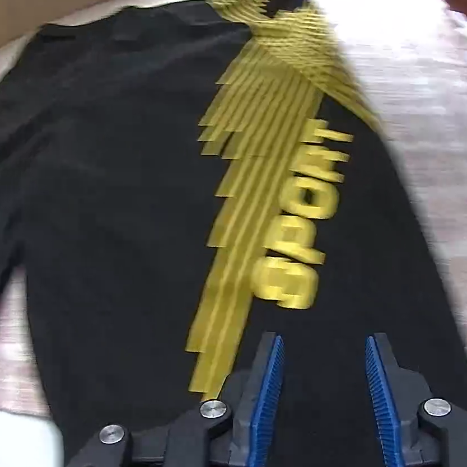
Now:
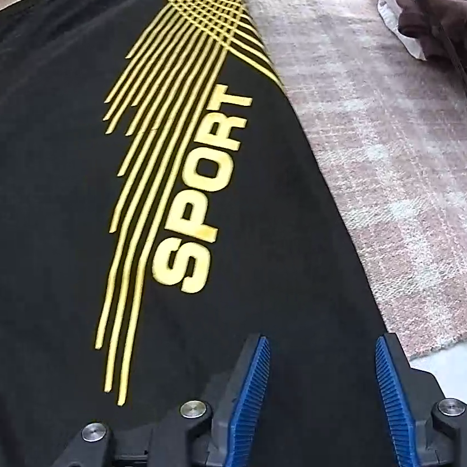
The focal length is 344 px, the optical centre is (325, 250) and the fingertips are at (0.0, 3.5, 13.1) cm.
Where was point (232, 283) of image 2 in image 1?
[338, 304]
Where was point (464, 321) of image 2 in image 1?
out of view
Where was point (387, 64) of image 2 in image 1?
out of view
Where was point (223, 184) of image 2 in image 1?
[330, 213]
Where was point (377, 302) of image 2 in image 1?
out of view
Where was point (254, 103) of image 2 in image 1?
[356, 140]
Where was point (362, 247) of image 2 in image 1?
[464, 274]
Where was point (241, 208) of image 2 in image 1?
[348, 235]
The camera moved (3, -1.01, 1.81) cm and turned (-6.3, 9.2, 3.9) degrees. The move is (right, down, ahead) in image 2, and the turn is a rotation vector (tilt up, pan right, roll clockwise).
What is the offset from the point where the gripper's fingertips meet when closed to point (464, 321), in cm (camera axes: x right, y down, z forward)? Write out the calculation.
Same point in image 1: out of view, so can't triangulate
Depth ≈ 15.7 cm
Right of the camera ≈ 6.8 cm
Down from the camera ≈ 3.5 cm
Offset = (right, down, depth) - fingertips = (6.8, 3.5, 15.7) - (0.0, 3.5, 13.1) = (6.8, 0.0, 2.6) cm
Would the fingertips close on that exact spot? no
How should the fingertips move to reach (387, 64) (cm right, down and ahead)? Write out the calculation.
Same point in image 1: out of view, so can't triangulate
Depth ≈ 22.1 cm
Right of the camera ≈ 4.5 cm
Down from the camera ≈ -13.5 cm
Offset = (right, down, depth) - fingertips = (4.5, -13.5, 22.1) - (0.0, 3.5, 13.1) = (4.5, -17.0, 9.0) cm
Would the fingertips close on that exact spot? no
